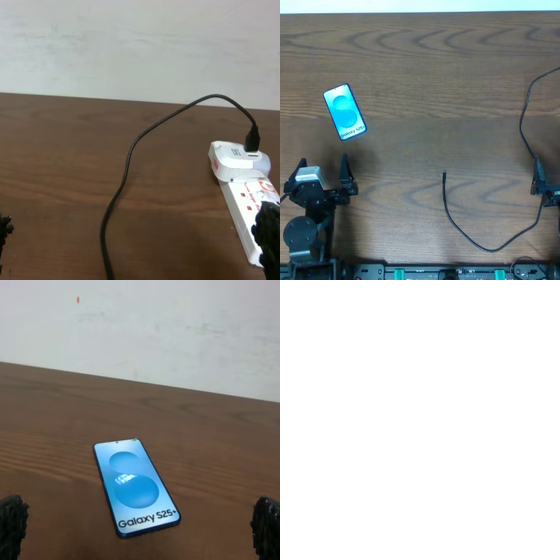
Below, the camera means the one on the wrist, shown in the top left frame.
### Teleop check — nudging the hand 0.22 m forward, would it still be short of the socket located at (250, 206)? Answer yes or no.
No.

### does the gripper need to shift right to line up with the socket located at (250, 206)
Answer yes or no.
Yes.

